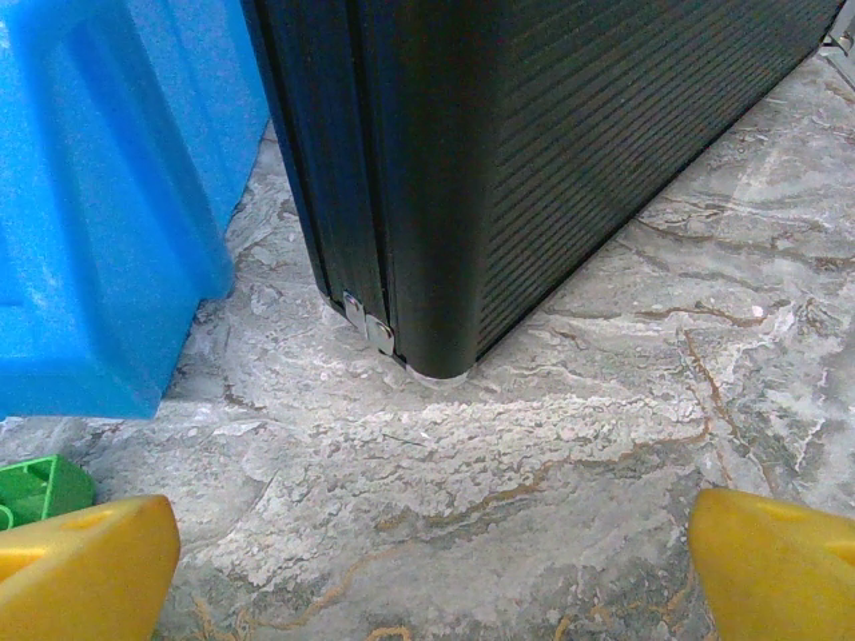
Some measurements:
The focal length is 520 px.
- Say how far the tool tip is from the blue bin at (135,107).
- 4.8 in.
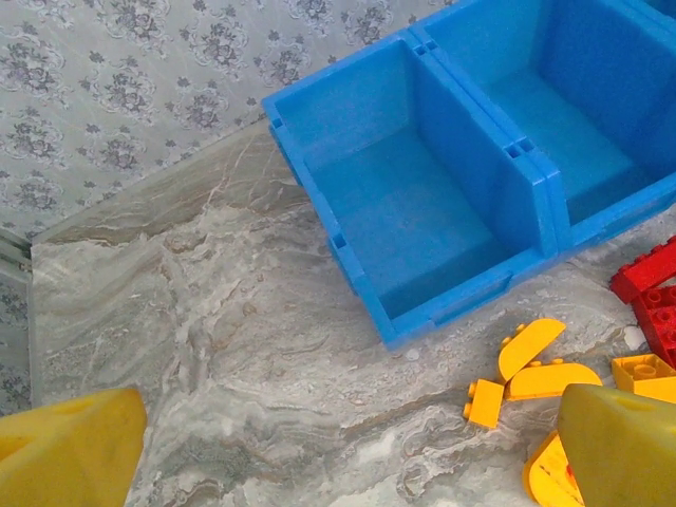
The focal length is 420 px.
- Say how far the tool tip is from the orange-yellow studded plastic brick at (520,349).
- 10.4 in.
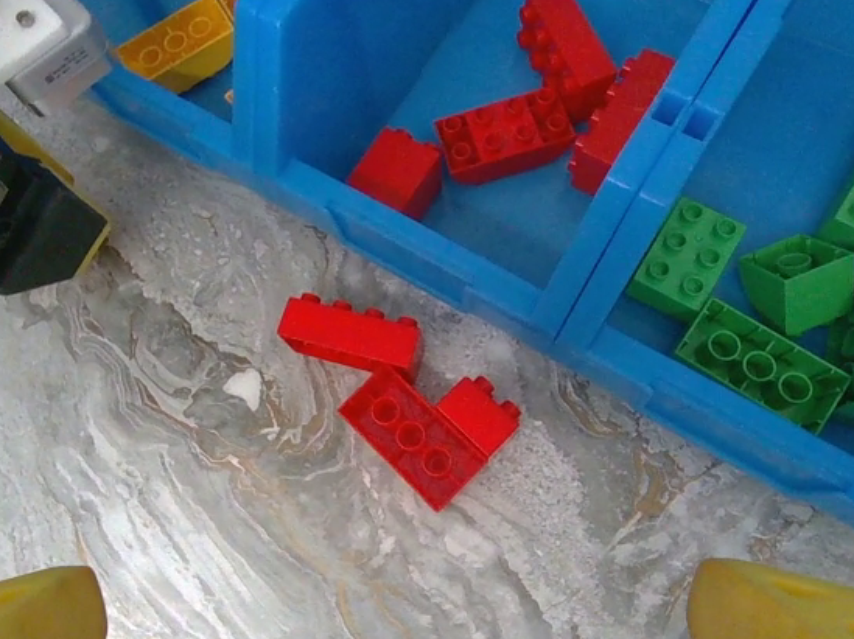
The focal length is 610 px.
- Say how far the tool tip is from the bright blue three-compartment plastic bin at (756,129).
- 12.5 in.
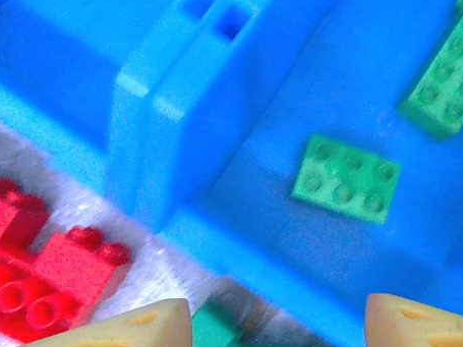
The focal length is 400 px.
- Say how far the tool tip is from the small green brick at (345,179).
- 4.3 in.
